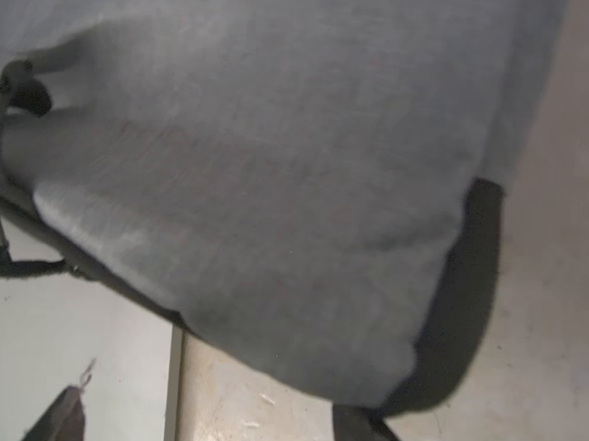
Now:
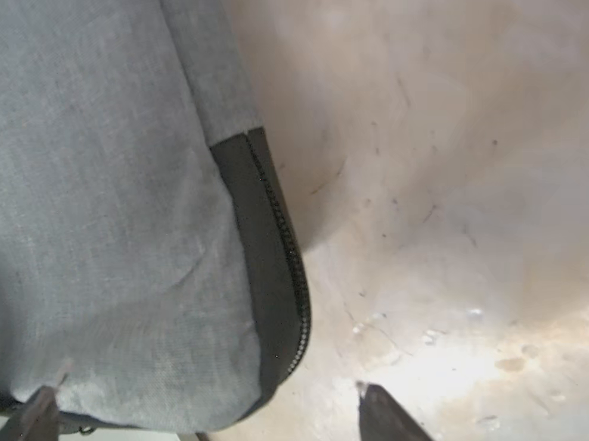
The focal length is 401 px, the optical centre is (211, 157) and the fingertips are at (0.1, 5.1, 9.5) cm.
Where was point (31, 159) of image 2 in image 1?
[250, 47]
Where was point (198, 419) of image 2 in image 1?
[292, 368]
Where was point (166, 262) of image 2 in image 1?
[346, 227]
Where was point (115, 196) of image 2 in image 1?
[329, 141]
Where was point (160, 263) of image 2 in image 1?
[334, 223]
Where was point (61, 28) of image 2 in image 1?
out of view
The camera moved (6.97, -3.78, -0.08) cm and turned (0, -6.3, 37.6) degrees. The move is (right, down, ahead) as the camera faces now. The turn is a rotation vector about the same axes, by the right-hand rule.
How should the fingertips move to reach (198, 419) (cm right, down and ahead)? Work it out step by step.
In image 1: (292, 368)
Lens distortion: small
Without the rotation = (292, 368) rotated by (0, 6.3, -37.6) degrees = (455, 266)
Parallax in x = 455 − 198 = 257 px
Pixels from centre = 455 − 211 = 244 px
Depth = (focal length × move right − pixels from centre × move ahead) ÷ parallax = (401 × 6.97 − 244 × (-0.08)) ÷ 257 = (2794.97 − (-19.52)) ÷ 257 = 2814.49 ÷ 257 = 11.0 cm
Right of the camera ≈ -0.3 cm
Down from the camera ≈ 6.7 cm
From the fingertips = (right, down, depth) − fingertips = (-0.3, 6.7, 11.0) − (0.1, 5.1, 9.5) = (-0.4, 1.6, 1.5) cm
Would closing now pinch that exact spot? no
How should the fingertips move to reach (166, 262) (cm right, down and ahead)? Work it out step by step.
In image 1: (346, 227)
Lens distortion: small
Without the rotation = (346, 227) rotated by (0, 6.3, -37.6) degrees = (410, 114)
Parallax in x = 410 − 166 = 244 px
Pixels from centre = 410 − 211 = 199 px
Depth = (focal length × move right − pixels from centre × move ahead) ÷ parallax = (401 × 6.97 − 199 × (-0.08)) ÷ 244 = (2794.97 − (-15.92)) ÷ 244 = 2810.89 ÷ 244 = 11.5 cm
Right of the camera ≈ -1.3 cm
Down from the camera ≈ 2.8 cm
From the fingertips = (right, down, depth) − fingertips = (-1.3, 2.8, 11.5) − (0.1, 5.1, 9.5) = (-1.4, -2.3, 2.0) cm
Would closing now pinch that exact spot? no
